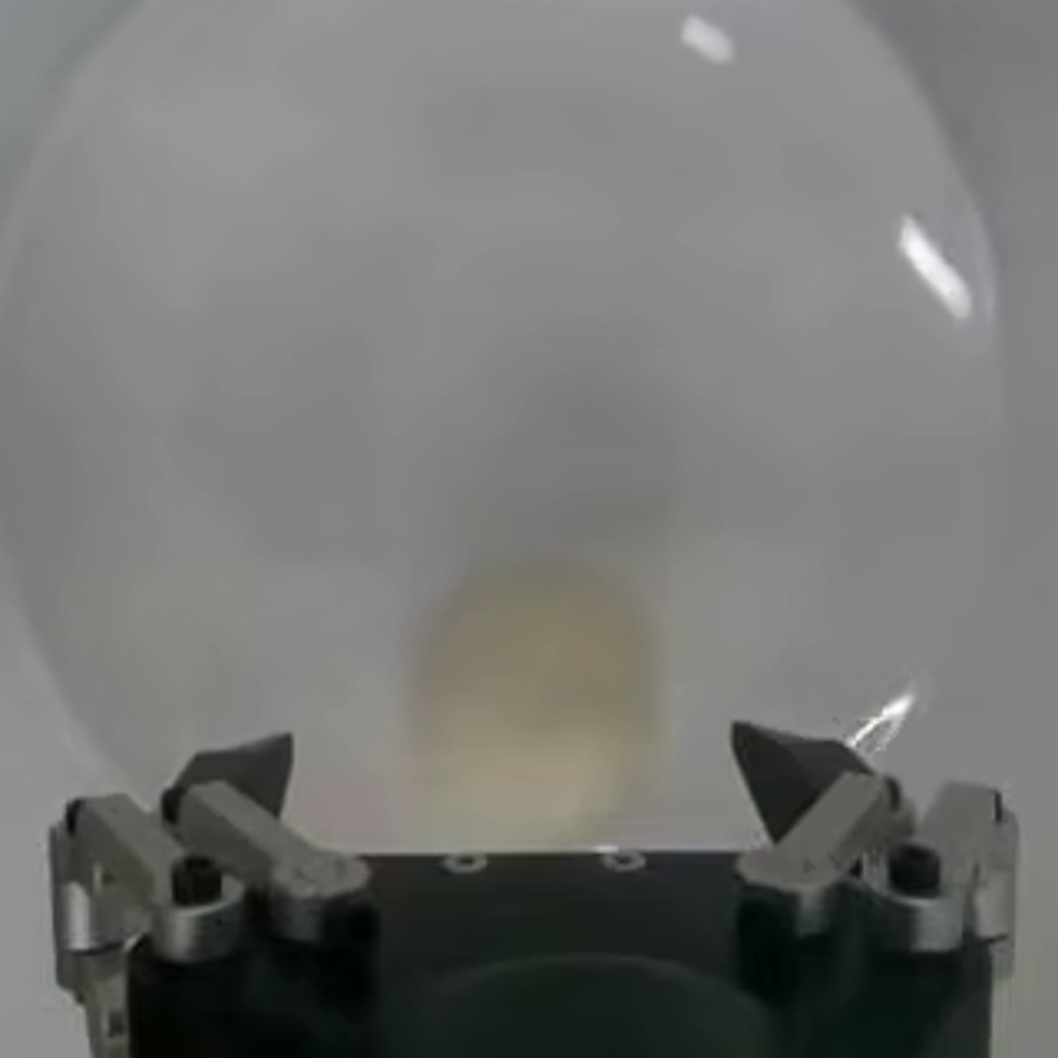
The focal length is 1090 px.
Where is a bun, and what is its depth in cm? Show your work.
Position in the image: (533, 686)
Opposite edges: (418, 705), (656, 705)
Size in the image = 656 - 418 = 238 px
Real size ≈ 7.8 cm
Distance = focal length * real size / size in the image = 1090 * 7.8 / 238 = 35.7 cm
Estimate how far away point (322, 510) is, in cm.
31.6
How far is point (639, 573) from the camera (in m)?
0.34
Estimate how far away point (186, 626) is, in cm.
30.6
